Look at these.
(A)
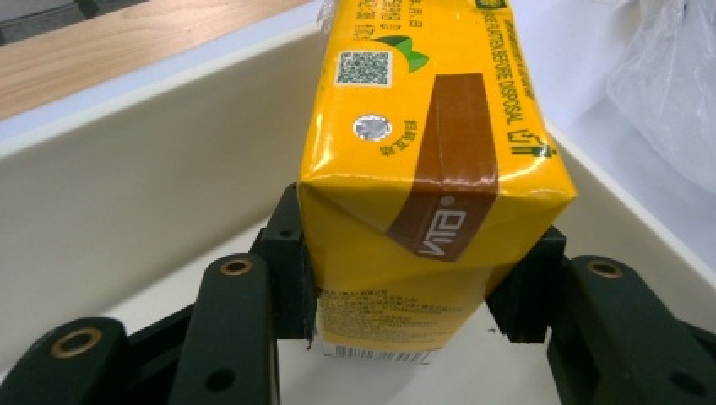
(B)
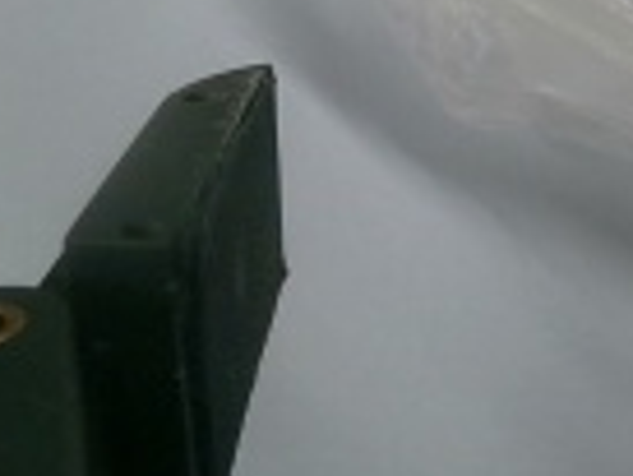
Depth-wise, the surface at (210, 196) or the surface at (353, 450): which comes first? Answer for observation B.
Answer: surface at (210, 196)
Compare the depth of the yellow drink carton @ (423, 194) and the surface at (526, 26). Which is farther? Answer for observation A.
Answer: surface at (526, 26)
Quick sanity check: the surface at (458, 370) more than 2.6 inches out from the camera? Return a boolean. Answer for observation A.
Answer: True
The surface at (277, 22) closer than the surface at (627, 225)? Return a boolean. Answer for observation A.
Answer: False
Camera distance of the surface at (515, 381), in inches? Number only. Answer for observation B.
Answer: 6
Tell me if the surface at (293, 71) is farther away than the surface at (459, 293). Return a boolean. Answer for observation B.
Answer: True
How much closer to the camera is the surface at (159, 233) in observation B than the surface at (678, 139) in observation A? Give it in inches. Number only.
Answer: 4
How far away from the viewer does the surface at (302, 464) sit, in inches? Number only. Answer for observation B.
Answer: 7
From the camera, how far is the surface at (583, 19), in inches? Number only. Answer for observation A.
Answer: 10
